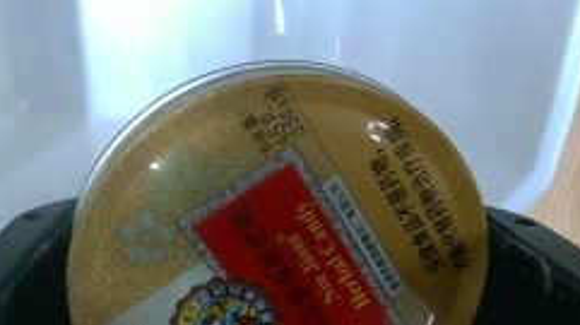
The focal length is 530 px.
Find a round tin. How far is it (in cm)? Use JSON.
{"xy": [277, 253], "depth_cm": 8.0}
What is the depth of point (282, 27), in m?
0.246
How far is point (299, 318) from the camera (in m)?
0.083
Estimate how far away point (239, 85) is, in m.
0.072
